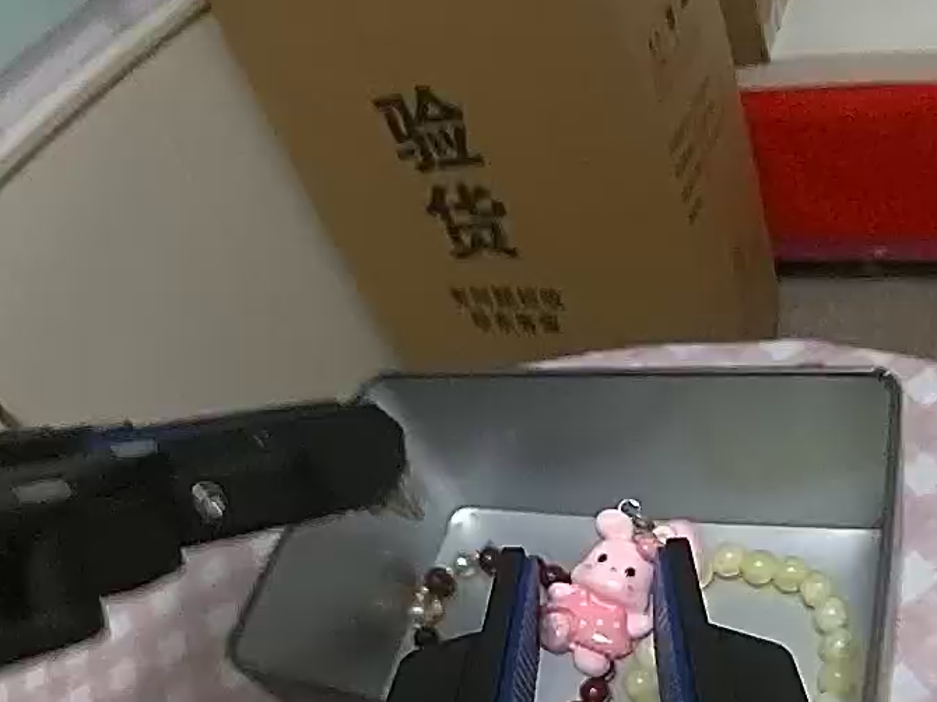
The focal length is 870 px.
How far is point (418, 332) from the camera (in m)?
1.142
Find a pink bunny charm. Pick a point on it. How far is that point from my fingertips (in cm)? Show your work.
Where the fingertips would meet: pixel (595, 610), depth ≈ 12.9 cm
Pink bunny charm: pixel (590, 618), depth ≈ 12.6 cm
Ahead = object depth − fingertip depth = 12.6 − 12.9 = -0.3 cm
Right of the fingertips ≈ -0.1 cm
Down from the fingertips ≈ 0.0 cm
Distance = √(ahead² + right² + down²) = √((-0.3)² + (-0.1)² + 0.0²) = 0.3 cm
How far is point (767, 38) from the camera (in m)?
1.134
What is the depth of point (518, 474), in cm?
25.8
